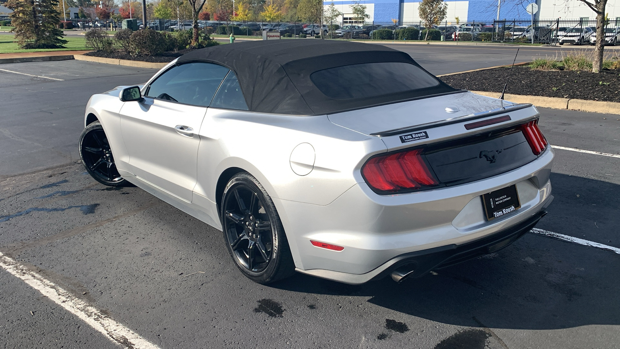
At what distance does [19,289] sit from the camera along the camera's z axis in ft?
11.5

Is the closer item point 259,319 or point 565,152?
point 259,319

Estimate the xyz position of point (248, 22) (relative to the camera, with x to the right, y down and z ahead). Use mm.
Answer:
(-7938, -19483, 64812)

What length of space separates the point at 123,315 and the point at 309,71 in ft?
6.76

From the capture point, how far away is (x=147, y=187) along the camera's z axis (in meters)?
4.66

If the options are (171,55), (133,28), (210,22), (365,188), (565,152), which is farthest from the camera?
(210,22)

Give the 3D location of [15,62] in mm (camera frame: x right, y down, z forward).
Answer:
(-12382, -4713, 21203)

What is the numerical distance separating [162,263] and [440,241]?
7.15 ft

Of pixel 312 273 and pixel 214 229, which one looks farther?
pixel 214 229

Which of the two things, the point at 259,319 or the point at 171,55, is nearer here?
the point at 259,319

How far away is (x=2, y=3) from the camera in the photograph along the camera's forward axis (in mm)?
37594

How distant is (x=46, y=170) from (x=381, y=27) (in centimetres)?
4857

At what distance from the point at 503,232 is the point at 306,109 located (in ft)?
4.78

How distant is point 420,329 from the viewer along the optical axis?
9.82 ft

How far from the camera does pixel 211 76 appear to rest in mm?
4023

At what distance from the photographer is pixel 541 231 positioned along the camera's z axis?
432 centimetres

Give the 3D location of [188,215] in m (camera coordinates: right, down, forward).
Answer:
(-1.17, 0.39, 4.84)

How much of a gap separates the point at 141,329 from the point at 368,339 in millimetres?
1354

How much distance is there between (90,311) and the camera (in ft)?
10.6

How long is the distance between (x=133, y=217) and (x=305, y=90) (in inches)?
92.9

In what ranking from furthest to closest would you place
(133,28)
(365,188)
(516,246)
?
(133,28) > (516,246) > (365,188)

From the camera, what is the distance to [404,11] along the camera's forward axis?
74562 millimetres

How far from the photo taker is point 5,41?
34250 mm
